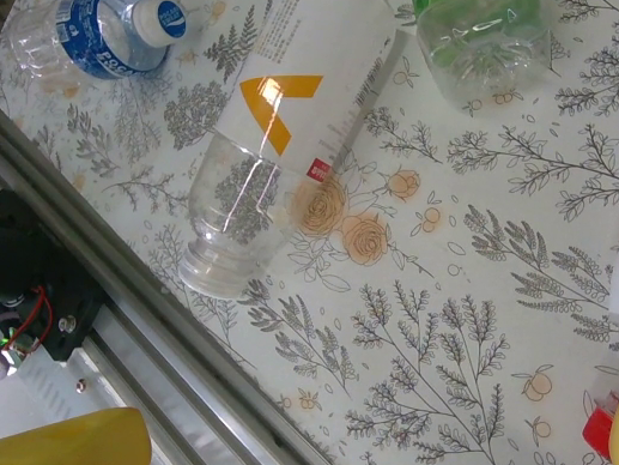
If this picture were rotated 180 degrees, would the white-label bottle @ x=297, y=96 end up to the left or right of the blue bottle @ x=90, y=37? Left
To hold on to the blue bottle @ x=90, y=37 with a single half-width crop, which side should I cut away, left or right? Right
